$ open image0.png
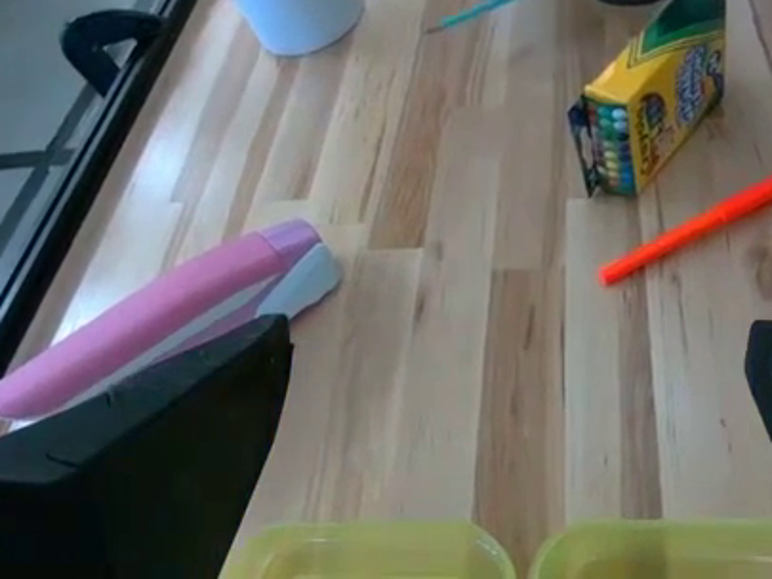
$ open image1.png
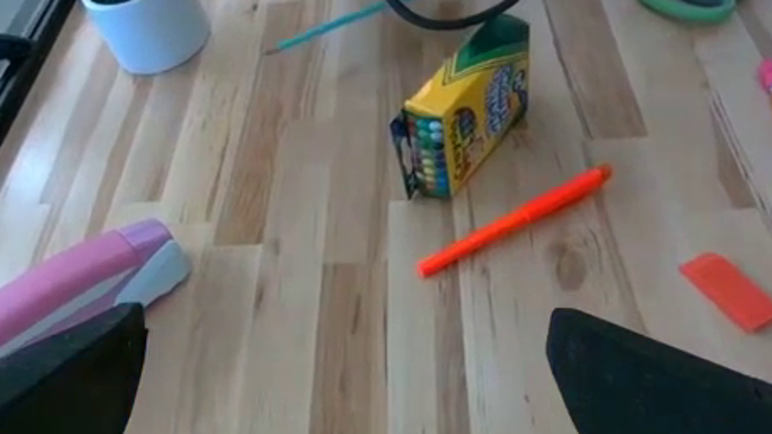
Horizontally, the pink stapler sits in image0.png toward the left.
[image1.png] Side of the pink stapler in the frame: left.
